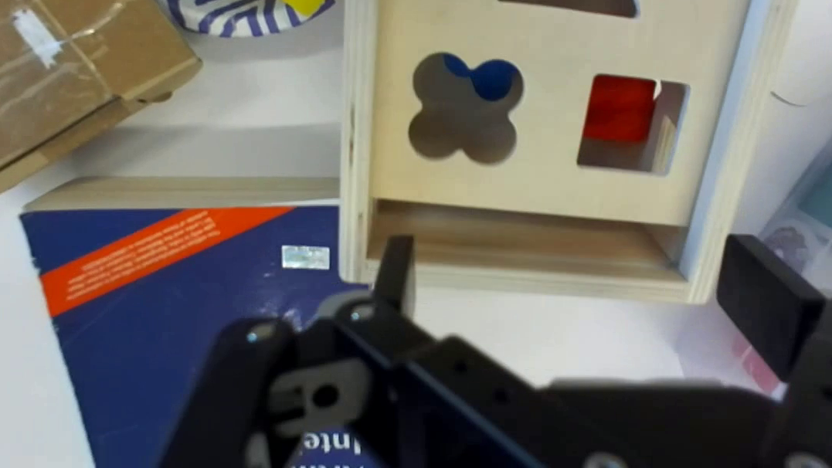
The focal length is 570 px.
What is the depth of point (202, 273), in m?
0.312
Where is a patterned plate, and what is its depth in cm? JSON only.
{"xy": [219, 5], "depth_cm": 28.2}
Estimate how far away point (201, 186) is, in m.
0.326
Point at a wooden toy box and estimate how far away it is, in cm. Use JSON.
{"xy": [542, 208], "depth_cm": 21.0}
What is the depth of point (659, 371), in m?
0.395
